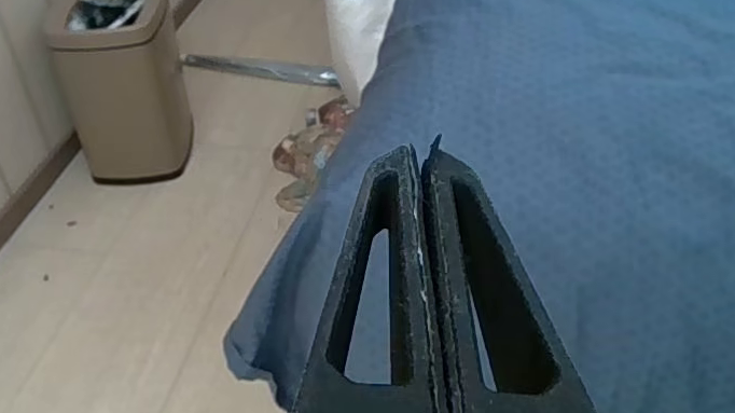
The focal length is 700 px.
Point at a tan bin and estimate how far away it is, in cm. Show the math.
Location: (119, 69)
Endpoints: (63, 90), (181, 66)
Size in the image = √((181 - 63)² + (90 - 66)²) = 120 px
Physical size ≈ 16.8 cm
Distance from the camera = focal length · physical size / size in the image = 700 · 16.8 / 120 = 98.0 cm
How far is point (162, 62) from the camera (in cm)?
98.4
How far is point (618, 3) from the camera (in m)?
0.414
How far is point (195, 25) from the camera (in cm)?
141.6
